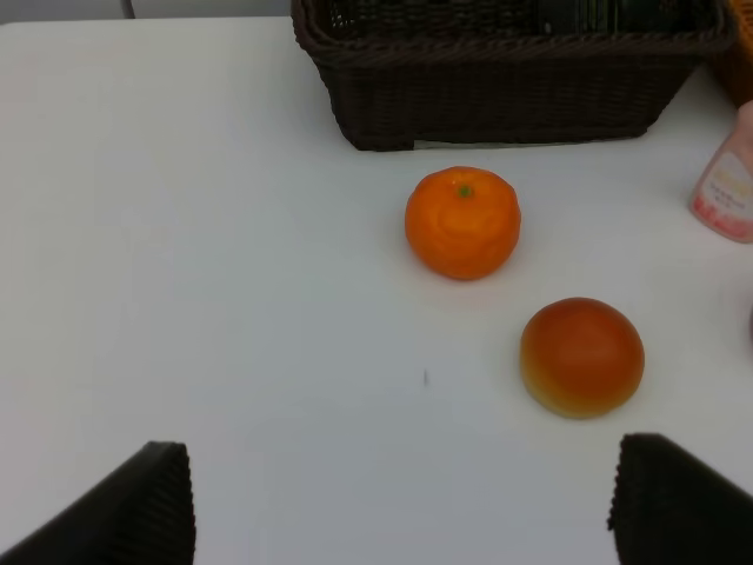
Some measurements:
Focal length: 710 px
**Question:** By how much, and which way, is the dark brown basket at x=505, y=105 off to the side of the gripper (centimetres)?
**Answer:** Probably 7.9 cm right.

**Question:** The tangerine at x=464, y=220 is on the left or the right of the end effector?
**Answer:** I'd say right.

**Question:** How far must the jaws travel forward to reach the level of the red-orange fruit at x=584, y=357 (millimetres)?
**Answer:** Close to 210 mm.

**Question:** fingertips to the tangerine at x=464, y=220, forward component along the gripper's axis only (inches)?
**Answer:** The tangerine at x=464, y=220: 11.5 in.

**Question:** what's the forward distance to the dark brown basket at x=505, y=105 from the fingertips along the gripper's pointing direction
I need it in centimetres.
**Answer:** Estimated 37.6 cm.

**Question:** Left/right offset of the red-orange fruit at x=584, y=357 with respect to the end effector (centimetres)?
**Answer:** It comes to 9.7 cm right.

